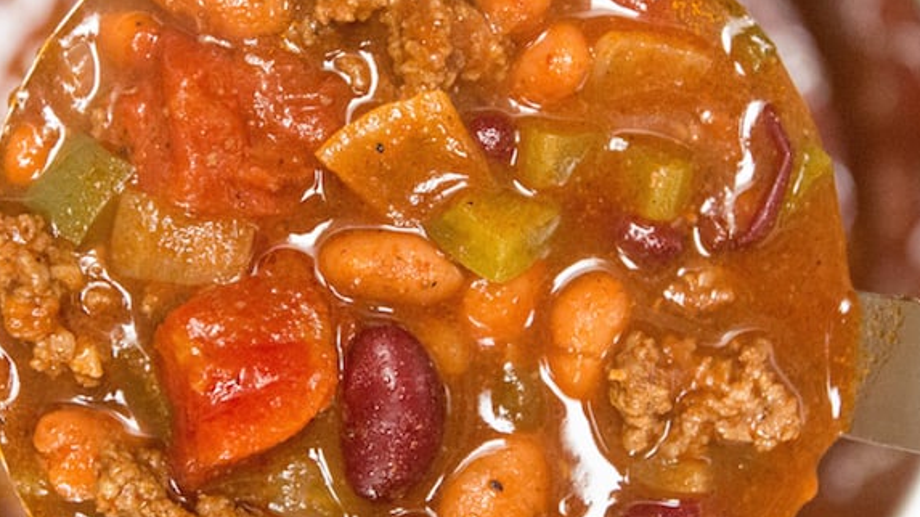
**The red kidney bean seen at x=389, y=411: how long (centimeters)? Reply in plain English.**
The physical length of the red kidney bean seen at x=389, y=411 comes to roughly 1.8 cm.

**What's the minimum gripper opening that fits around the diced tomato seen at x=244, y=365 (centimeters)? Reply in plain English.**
The diced tomato seen at x=244, y=365 is approximately 1.8 cm in width.

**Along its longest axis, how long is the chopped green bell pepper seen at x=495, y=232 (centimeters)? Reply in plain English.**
Lengthwise, the chopped green bell pepper seen at x=495, y=232 comes in at around 1.3 cm.

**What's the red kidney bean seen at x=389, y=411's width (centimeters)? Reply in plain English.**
A grasp on the red kidney bean seen at x=389, y=411 requires a jaw opening of about 1.0 cm.

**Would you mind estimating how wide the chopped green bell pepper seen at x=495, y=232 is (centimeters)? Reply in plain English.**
The span of the chopped green bell pepper seen at x=495, y=232 from edge to edge is 0.9 cm.

